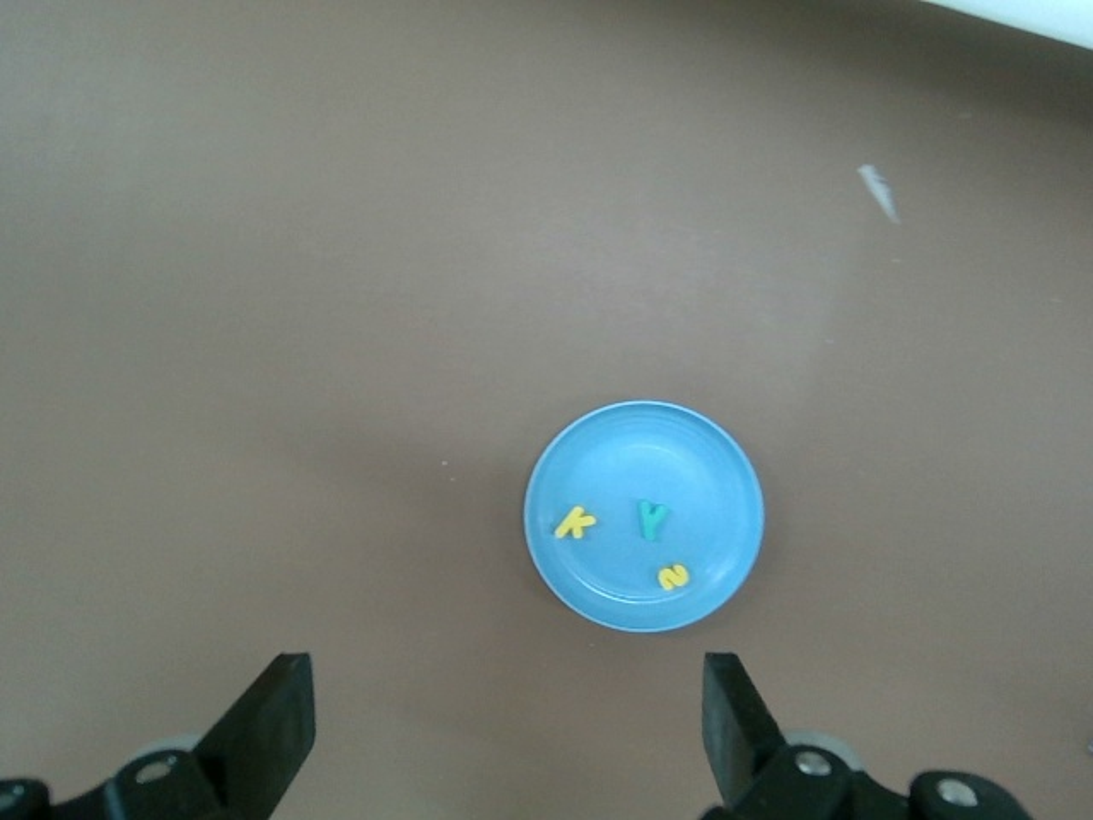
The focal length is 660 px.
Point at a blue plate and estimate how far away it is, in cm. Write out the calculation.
Position in the image: (666, 482)
Edge pixels: (525, 516), (762, 516)
Apparent size = 762 − 525 = 237 px
True size ≈ 19.8 cm
Depth = focal length × true size / apparent size = 660 × 19.8 / 237 = 55.1 cm
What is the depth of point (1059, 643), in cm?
56.4
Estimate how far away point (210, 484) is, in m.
0.602
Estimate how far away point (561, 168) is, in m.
0.557
